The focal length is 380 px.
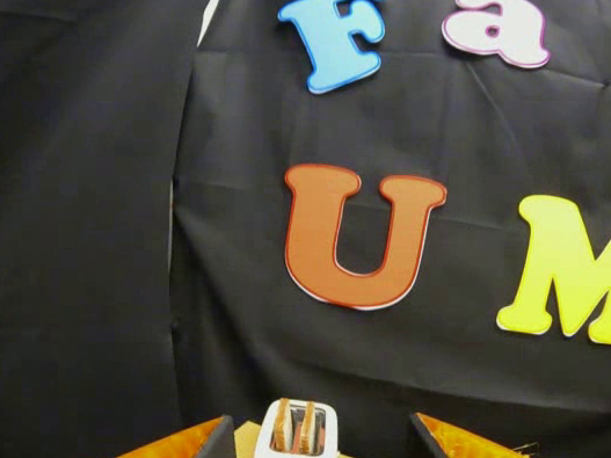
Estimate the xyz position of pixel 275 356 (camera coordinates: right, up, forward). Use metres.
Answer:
(-0.068, -0.306, 0.743)

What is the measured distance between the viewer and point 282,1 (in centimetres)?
74.1

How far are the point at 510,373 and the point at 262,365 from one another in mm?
521

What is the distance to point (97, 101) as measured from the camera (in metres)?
0.621

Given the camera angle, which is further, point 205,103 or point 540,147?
point 205,103

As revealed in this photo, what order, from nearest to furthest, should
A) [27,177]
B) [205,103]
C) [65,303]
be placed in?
[27,177]
[65,303]
[205,103]

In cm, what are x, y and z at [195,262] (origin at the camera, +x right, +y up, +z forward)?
(-25.2, -8.3, 81.5)

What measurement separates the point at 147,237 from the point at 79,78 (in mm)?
418

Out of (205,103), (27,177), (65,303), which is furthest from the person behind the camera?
(205,103)

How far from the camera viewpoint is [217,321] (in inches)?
31.58

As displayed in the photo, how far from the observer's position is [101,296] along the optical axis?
687 mm

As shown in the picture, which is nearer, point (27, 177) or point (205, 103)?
point (27, 177)

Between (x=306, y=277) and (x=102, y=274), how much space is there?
1.412ft

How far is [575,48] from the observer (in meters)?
0.518

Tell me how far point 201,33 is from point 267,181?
465 millimetres

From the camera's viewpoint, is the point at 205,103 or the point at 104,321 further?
the point at 205,103

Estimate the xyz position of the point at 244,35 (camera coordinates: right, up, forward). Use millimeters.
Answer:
(-155, 529, 768)

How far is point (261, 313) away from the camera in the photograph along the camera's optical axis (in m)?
0.757

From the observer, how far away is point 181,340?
83.3 cm

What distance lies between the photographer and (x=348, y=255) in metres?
0.703

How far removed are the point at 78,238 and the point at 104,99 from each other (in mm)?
320

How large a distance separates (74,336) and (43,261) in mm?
194

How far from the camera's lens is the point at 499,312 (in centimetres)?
60.2
